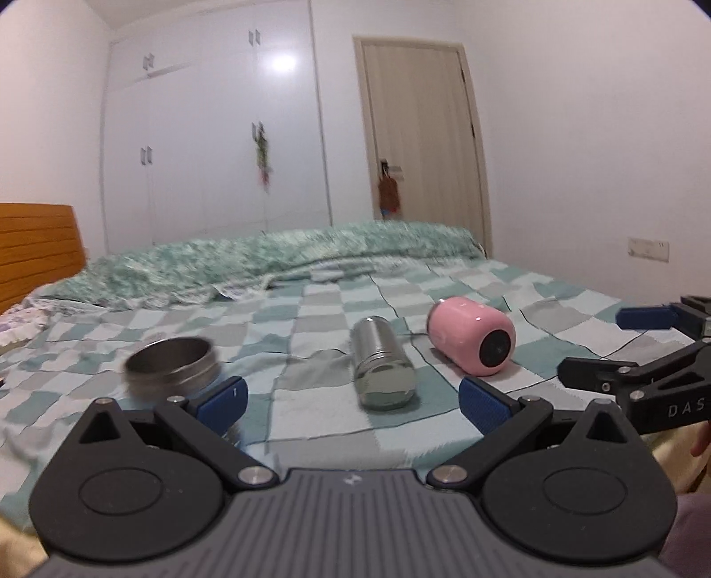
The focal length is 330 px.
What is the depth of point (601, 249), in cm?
140.3
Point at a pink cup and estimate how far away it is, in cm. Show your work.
Location: (477, 336)
Edge pixels: (450, 359), (492, 307)
Size in pixels = √((492 - 450)² + (359 - 307)²) = 67 px
Actual size ≈ 7.8 cm
Distance = focal length · actual size / size in pixels = 330 · 7.8 / 67 = 38.4 cm
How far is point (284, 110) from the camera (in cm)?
202.5
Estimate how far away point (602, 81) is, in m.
1.048
